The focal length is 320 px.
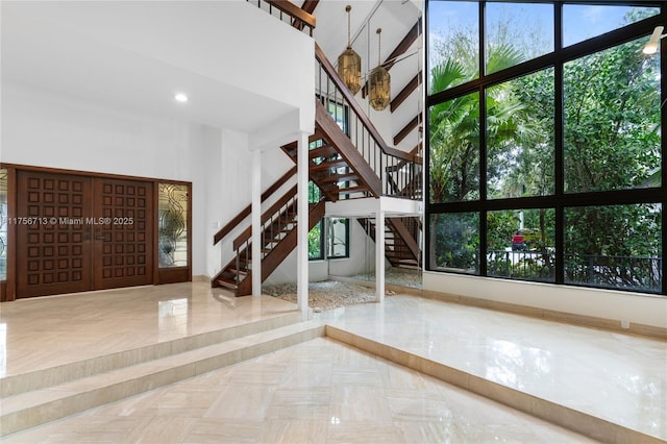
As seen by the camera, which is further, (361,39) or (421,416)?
(361,39)

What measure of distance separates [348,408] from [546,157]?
461cm

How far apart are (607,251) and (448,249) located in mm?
2250

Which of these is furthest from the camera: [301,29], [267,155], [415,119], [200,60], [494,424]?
[415,119]

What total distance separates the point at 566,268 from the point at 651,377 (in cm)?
206

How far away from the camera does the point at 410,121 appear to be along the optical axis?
32.1 ft

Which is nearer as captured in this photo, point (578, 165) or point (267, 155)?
point (578, 165)

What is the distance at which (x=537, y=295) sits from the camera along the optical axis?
15.8 feet

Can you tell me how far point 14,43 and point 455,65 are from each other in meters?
6.06

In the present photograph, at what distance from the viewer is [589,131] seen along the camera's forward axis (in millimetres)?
4523

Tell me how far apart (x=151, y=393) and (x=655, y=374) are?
4.40 metres

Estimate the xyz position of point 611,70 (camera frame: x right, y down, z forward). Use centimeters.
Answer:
(373, -204, 434)

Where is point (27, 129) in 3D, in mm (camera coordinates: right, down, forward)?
(-4394, -1325, 4637)

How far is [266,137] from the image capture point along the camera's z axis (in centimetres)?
492

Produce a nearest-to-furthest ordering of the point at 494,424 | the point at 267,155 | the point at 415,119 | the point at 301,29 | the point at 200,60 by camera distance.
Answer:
1. the point at 494,424
2. the point at 200,60
3. the point at 301,29
4. the point at 267,155
5. the point at 415,119

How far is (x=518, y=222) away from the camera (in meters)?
5.16

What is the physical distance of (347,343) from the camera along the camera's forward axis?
3.94 m

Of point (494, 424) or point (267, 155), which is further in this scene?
point (267, 155)

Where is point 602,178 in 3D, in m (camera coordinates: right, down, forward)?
(3.65, -0.59, 4.38)

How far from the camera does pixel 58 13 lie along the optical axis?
261 centimetres

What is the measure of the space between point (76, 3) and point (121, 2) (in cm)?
35

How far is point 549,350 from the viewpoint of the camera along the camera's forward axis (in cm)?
339

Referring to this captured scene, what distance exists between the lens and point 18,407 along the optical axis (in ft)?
7.46
